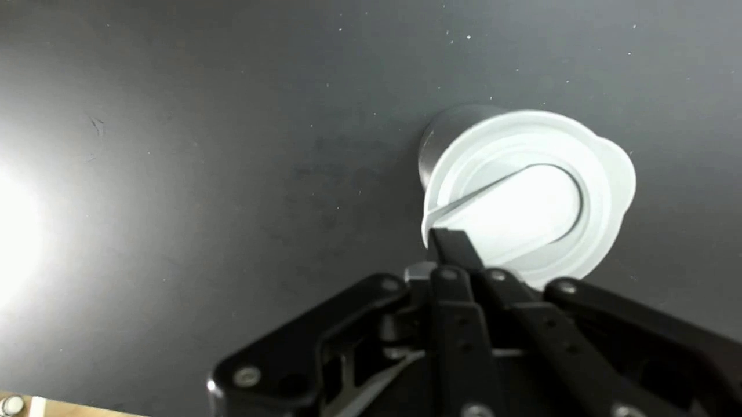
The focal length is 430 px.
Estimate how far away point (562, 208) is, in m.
0.187
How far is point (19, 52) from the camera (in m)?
0.452
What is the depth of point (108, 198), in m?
0.481
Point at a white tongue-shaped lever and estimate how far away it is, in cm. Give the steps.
Position in the image: (524, 212)
Edges: (494, 184), (529, 252)
Size in the image = sqrt((529 - 494)^2 + (252 - 184)^2) = 76 px
Real size ≈ 3.5 cm
Distance = focal length * real size / size in the image = 430 * 3.5 / 76 = 19.8 cm
